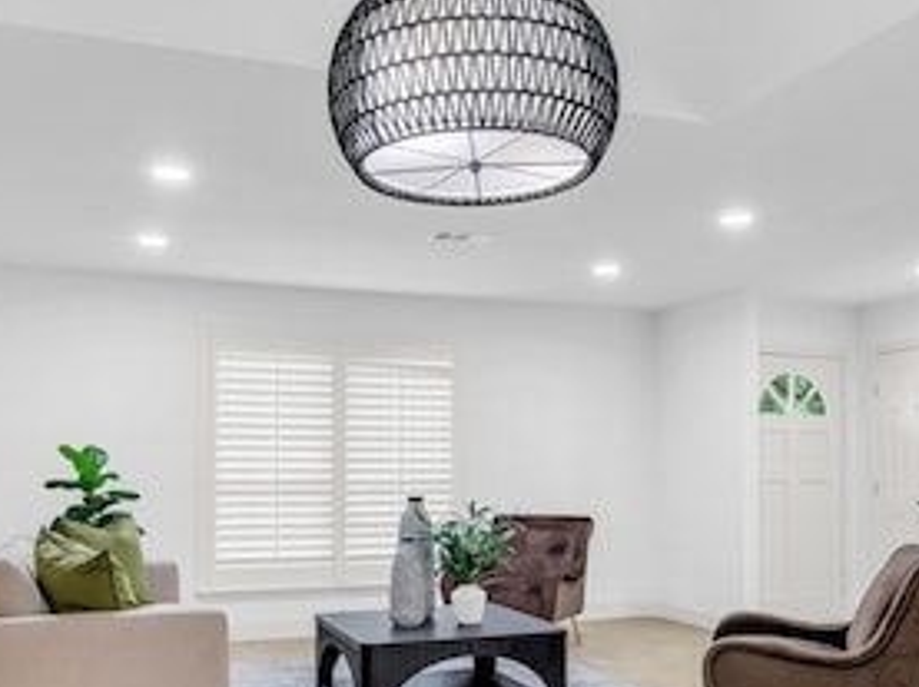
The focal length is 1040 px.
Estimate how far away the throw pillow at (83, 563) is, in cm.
341.6
